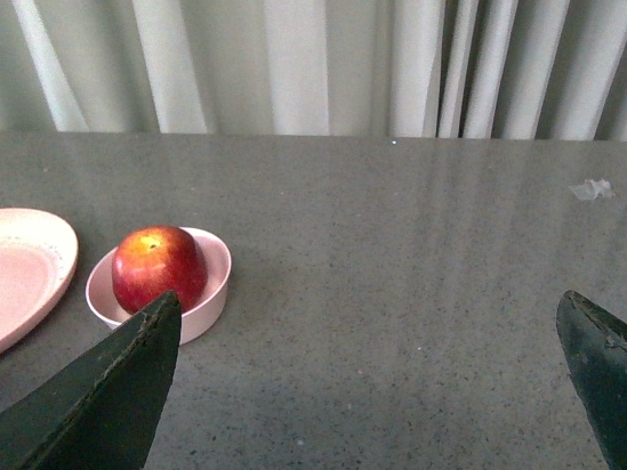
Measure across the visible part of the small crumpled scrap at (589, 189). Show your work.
Physical size ≈ 5.4 cm
Edges: (570, 191), (611, 188)
Size in pixels = √((611 - 570)² + (191 - 188)²) = 41 px
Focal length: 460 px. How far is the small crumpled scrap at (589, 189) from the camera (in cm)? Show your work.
Distance = focal length × physical size / size in pixels = 460 × 5.4 / 41 = 60.6 cm
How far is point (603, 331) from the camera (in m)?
0.084
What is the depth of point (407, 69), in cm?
64.7
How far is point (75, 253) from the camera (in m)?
0.440
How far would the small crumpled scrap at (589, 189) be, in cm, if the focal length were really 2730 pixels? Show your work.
Distance = focal length × physical size / size in pixels = 2730 × 5.4 / 41 = 359.6 cm
